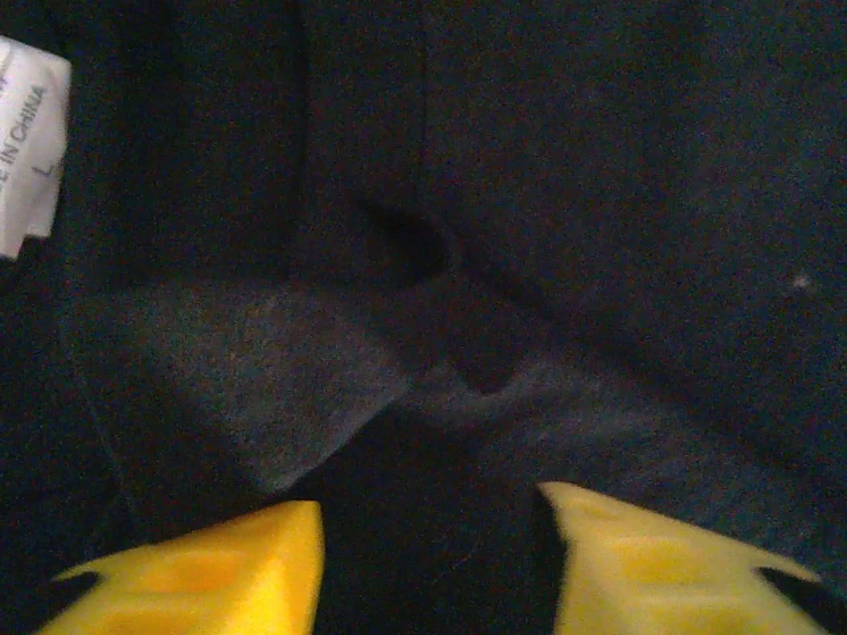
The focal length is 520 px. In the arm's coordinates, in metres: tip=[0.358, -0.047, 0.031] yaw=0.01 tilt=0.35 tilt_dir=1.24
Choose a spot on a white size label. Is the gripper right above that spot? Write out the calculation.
White size label: pixel (27, 147)
Spot straight below the gripper: (416, 478)
Error right in the image ≈ -0.063 m
Error up in the image ≈ 0.065 m
Image right, in the arm's axes = (cos(yaw), sin(yaw)) = (cos(0.01), sin(0.01)) = (1.000, 0.010)
Image up, in the arm's axes = (-sin(yaw), cos(yaw)) = (-0.010, 1.000)
Move = error right × image right + error up × image up = -0.063 × (1.000, 0.010) + 0.065 × (-0.010, 1.000) = (-0.064, 0.064) m
Target = tip + move = (0.358, -0.047) + (-0.064, 0.064) = (0.294, 0.017) m
Length of the move = √((-0.064)² + 0.064²) = 0.091 m
Lined up (within 0.02 m)? 0.091 ≥ 0.02, so no
